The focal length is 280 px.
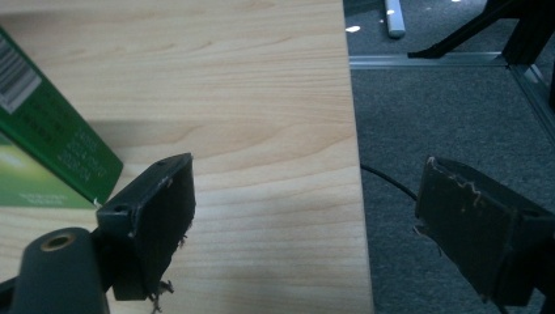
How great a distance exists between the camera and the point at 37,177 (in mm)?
118

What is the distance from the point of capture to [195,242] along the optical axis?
0.397ft

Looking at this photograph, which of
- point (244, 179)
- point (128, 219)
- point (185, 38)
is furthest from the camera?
point (185, 38)

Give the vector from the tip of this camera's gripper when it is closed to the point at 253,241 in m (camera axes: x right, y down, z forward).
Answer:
(-0.019, 0.027, 0.007)

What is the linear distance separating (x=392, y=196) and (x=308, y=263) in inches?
26.69

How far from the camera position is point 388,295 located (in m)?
0.587

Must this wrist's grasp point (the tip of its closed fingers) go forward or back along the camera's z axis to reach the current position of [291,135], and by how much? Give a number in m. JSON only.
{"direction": "forward", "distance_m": 0.042}

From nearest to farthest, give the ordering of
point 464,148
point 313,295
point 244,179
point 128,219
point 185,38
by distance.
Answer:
point 128,219, point 313,295, point 244,179, point 185,38, point 464,148

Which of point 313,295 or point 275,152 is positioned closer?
point 313,295

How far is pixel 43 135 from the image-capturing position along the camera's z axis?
0.355ft

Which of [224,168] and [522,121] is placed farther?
[522,121]

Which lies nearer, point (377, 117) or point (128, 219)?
point (128, 219)

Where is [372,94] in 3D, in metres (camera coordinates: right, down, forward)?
(0.319, -0.209, 0.941)

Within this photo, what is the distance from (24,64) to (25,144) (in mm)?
29

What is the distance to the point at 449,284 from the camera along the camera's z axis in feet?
1.919

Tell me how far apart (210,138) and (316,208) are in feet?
0.237

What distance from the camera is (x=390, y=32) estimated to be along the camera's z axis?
1076 millimetres

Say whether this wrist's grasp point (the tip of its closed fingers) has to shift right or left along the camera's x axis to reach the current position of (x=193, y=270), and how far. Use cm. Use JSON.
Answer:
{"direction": "left", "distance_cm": 4.2}

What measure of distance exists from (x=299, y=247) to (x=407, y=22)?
4.299 ft

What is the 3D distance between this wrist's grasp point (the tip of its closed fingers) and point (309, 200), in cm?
2.0

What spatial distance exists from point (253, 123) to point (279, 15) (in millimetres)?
133

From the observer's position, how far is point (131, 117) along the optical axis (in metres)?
0.178

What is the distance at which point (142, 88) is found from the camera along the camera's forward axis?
19.6cm

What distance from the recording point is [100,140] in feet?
0.448

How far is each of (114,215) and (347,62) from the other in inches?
6.84

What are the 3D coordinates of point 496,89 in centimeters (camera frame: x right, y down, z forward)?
(70.2, -21.7, 89.7)

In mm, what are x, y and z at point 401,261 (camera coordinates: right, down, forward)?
(277, 229, 626)
